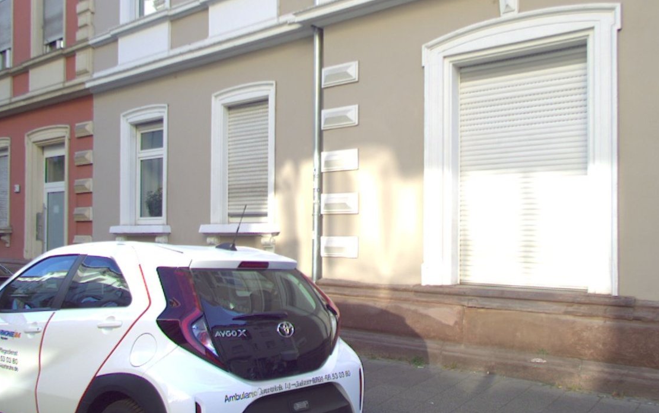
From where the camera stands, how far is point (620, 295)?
5571 millimetres

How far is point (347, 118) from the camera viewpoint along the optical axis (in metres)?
7.36

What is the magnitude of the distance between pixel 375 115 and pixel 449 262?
193cm

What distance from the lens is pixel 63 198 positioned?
12.2 m

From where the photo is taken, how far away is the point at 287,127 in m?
8.30

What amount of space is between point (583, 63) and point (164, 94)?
6.51m

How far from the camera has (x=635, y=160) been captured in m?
5.58

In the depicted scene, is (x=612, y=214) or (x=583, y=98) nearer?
(x=612, y=214)

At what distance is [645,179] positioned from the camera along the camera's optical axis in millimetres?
5495

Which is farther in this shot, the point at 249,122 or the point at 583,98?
the point at 249,122

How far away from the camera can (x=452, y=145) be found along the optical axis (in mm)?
6684

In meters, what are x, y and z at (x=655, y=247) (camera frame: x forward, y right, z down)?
(5.45, 2.90, 0.36)

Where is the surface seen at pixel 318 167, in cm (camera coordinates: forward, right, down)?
(776, -15, -50)

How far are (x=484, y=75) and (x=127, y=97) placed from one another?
6554 mm

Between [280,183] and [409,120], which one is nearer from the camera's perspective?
[409,120]

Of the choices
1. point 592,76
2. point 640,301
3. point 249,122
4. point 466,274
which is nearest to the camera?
point 640,301

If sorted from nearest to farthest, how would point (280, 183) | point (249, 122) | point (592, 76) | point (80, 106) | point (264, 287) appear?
point (264, 287), point (592, 76), point (280, 183), point (249, 122), point (80, 106)

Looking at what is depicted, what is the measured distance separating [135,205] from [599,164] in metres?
7.72

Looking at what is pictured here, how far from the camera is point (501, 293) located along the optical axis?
618cm

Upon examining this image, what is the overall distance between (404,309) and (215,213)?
366 cm

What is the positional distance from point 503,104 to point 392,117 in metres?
1.25

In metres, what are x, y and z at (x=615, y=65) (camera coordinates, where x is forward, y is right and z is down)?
(5.70, 2.66, -1.27)

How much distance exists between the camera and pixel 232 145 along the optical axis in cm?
915
